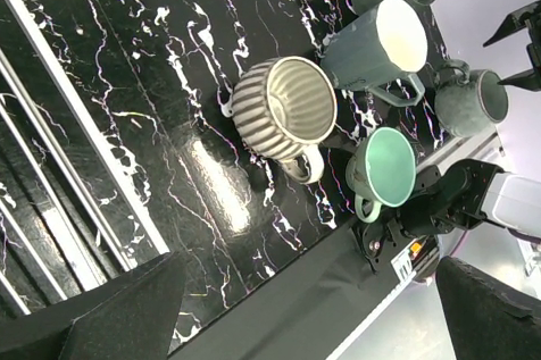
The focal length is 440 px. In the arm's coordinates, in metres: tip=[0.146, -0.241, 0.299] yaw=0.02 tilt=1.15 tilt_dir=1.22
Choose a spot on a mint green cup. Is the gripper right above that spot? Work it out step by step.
Mint green cup: pixel (381, 169)
Going straight down, the gripper lands at: (98, 266)
Offset right in the image ≈ 0.307 m
Offset up in the image ≈ 0.125 m
Image right, in the arm's axes = (cos(yaw), sin(yaw)) = (cos(0.02), sin(0.02)) = (1.000, 0.020)
Image up, in the arm's axes = (-sin(yaw), cos(yaw)) = (-0.020, 1.000)
Move = offset right · image right + offset up · image up = 0.307 · (1.000, 0.020) + 0.125 · (-0.020, 1.000) = (0.304, 0.131) m
Goal = tip + move = (0.146, -0.241) + (0.304, 0.131) = (0.450, -0.110) m
Distance to move = √(0.304² + 0.131²) = 0.331 m
Lined up (within 0.02 m)? 0.331 ≥ 0.02, so no
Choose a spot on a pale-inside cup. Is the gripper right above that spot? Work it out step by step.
Pale-inside cup: pixel (401, 33)
Going straight down, the gripper lands at: (98, 266)
Offset right in the image ≈ 0.260 m
Offset up in the image ≈ 0.258 m
Image right, in the arm's axes = (cos(yaw), sin(yaw)) = (cos(0.02), sin(0.02)) = (1.000, 0.020)
Image up, in the arm's axes = (-sin(yaw), cos(yaw)) = (-0.020, 1.000)
Move = offset right · image right + offset up · image up = 0.260 · (1.000, 0.020) + 0.258 · (-0.020, 1.000) = (0.255, 0.263) m
Goal = tip + move = (0.146, -0.241) + (0.255, 0.263) = (0.401, 0.022) m
Distance to move = √(0.255² + 0.263²) = 0.366 m
Lined up (within 0.02 m)? 0.366 ≥ 0.02, so no
